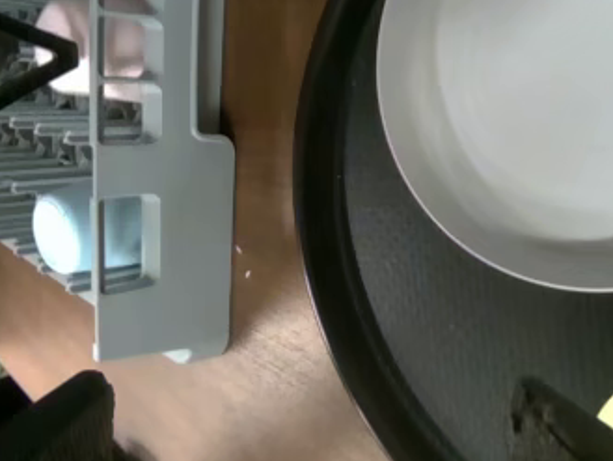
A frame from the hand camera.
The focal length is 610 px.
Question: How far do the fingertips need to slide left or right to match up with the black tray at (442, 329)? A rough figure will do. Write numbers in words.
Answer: seven centimetres to the right

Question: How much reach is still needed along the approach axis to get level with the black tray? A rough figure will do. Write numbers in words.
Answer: eighteen centimetres

